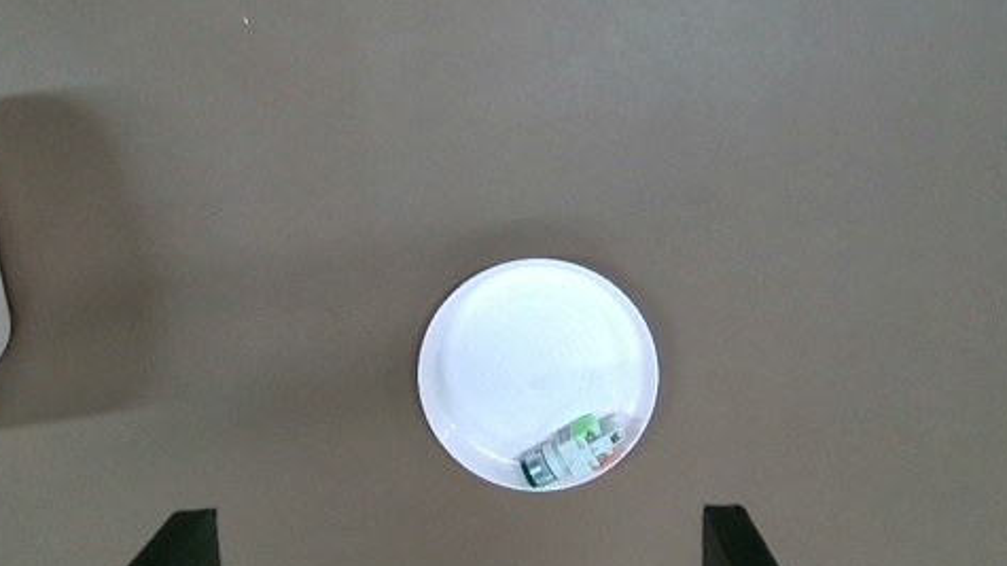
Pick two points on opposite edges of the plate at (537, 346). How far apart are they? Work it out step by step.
Actual size ~ 18.5 cm
Edges: (418, 375), (658, 375)
Size in the image = 658 - 418 = 240 px
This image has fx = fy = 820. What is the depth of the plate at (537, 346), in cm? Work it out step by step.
Depth = focal length * actual size / size in the image = 820 * 18.5 / 240 = 63.2 cm
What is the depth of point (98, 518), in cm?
66.9
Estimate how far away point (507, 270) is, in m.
0.625
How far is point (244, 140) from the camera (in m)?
0.628
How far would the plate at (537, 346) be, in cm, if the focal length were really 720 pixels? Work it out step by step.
Depth = focal length * actual size / size in the image = 720 * 18.5 / 240 = 55.5 cm
